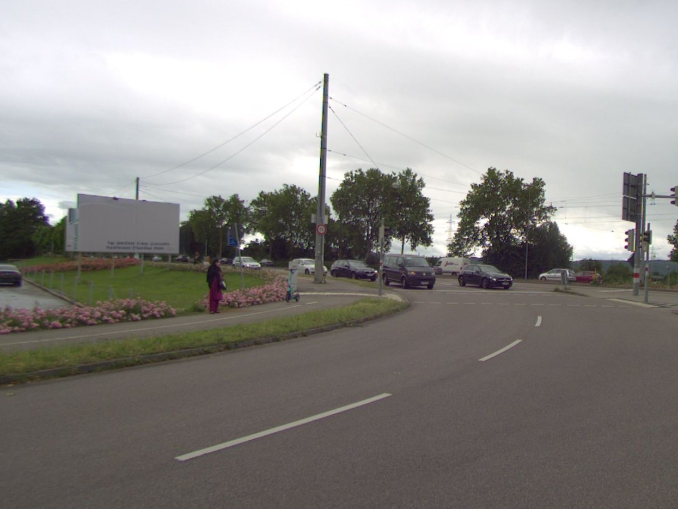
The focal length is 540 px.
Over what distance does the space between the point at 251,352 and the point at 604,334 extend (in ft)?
26.5

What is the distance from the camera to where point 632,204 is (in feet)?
88.0

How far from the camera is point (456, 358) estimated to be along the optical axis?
9.26m

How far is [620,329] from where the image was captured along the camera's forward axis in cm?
1299

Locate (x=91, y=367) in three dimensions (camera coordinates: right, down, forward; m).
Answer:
(-3.84, 1.71, 8.91)

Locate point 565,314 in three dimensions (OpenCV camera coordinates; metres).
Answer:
(7.37, 1.88, 16.89)

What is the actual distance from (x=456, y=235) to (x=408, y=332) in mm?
66007

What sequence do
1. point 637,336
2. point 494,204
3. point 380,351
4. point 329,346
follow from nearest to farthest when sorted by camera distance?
point 380,351 < point 329,346 < point 637,336 < point 494,204

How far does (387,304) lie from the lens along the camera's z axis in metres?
18.5

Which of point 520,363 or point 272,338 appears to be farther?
point 272,338

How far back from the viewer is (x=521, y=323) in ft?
47.8

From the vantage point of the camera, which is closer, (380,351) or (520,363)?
(520,363)

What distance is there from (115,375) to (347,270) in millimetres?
31161

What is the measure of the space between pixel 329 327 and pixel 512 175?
60.5 meters

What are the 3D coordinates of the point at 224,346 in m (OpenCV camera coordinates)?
(-2.19, 1.72, 10.75)

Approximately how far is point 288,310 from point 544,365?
9.90 m

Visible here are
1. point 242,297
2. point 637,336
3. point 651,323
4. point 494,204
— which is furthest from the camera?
point 494,204

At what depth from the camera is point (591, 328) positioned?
13.3 metres

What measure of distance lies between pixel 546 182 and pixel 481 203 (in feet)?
32.6

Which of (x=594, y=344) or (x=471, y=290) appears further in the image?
(x=471, y=290)

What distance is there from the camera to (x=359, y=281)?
33.2m

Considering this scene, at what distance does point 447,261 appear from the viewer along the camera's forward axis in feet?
228

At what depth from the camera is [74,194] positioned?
48.6 m
